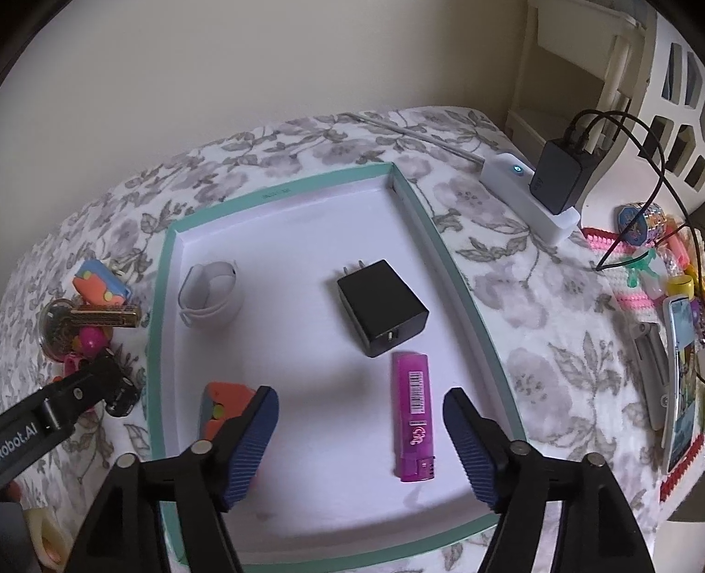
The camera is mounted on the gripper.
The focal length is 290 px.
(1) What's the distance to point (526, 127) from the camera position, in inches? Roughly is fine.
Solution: 15
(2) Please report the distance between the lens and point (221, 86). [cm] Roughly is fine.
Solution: 33
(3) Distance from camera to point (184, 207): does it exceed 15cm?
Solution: Yes
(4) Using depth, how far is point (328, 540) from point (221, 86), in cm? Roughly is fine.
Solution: 55
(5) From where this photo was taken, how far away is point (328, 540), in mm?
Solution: 123
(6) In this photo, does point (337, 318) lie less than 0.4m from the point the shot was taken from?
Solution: Yes
